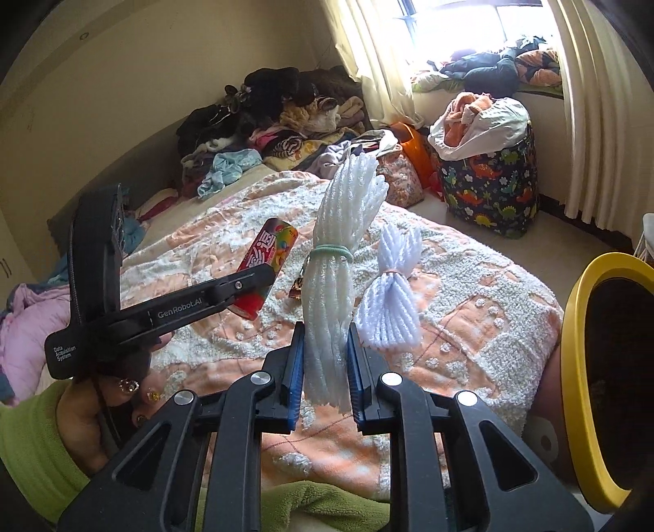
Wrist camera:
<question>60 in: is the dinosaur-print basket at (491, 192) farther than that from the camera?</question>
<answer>no</answer>
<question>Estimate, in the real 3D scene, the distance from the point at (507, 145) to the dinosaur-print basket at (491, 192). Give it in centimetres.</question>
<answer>That's roughly 23.3 cm.</answer>
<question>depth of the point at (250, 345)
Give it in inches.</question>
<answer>Estimated at 10.5 in.</answer>
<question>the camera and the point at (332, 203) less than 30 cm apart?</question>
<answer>yes</answer>
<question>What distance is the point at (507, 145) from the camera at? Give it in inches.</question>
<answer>Depth: 26.7 in.</answer>
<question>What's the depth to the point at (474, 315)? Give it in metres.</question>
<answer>0.211 m.</answer>
